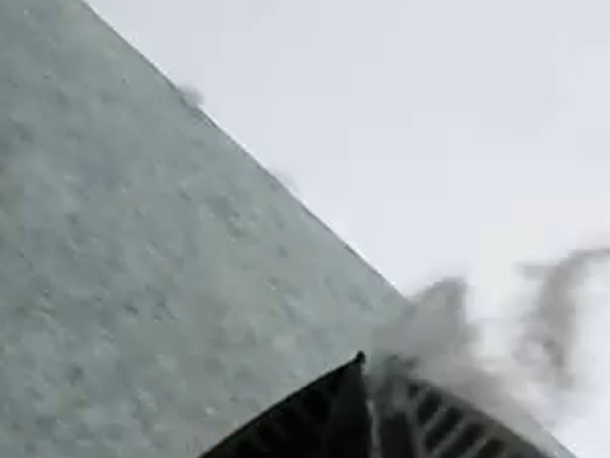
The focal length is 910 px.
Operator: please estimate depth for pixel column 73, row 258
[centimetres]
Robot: 32.2 cm, roughly.
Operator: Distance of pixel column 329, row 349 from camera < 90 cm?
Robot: Yes.
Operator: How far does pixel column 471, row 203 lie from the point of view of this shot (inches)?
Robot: 18.4 in from the camera.
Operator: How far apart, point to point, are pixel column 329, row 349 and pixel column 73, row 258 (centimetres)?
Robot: The distance is about 12.8 cm.
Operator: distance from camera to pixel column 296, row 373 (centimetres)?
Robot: About 37.5 cm.
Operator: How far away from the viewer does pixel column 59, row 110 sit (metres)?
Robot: The camera is 0.368 m from pixel column 59, row 110.
